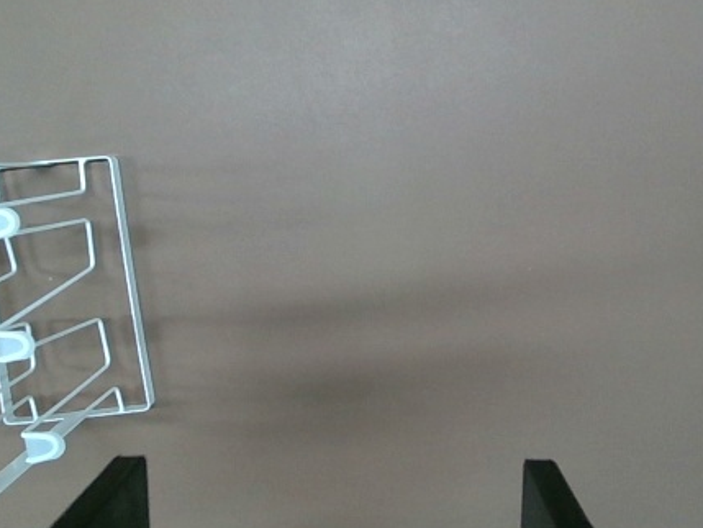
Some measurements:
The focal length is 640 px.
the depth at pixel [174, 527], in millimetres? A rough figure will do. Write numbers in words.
Six hundred eleven millimetres.

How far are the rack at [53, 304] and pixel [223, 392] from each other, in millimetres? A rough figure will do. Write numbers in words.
One hundred seventy millimetres.

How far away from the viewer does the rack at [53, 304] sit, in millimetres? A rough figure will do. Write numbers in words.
Five hundred seventy-five millimetres.

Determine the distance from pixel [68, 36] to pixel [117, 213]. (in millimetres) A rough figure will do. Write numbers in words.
One hundred fifty-four millimetres.

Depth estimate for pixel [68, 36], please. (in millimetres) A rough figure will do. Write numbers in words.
Five hundred thirty-two millimetres.

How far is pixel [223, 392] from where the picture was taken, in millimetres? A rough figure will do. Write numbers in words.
Five hundred eighty-five millimetres.

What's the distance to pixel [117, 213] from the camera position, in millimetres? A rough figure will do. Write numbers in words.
Five hundred fifty-eight millimetres.

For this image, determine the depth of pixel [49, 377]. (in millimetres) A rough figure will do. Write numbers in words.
Five hundred eighty-seven millimetres.

